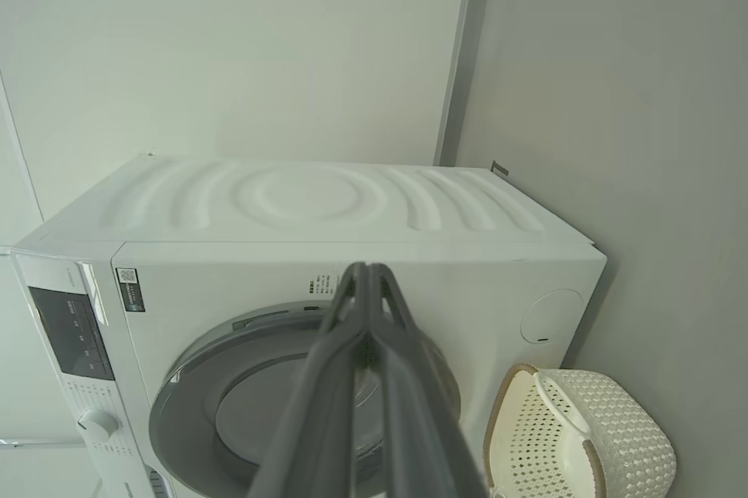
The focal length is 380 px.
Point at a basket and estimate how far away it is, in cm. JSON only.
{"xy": [559, 442], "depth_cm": 63.8}
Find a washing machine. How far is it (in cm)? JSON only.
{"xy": [182, 270], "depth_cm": 42.1}
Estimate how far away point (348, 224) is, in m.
0.52
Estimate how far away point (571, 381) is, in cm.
51.2
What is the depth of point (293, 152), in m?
1.02
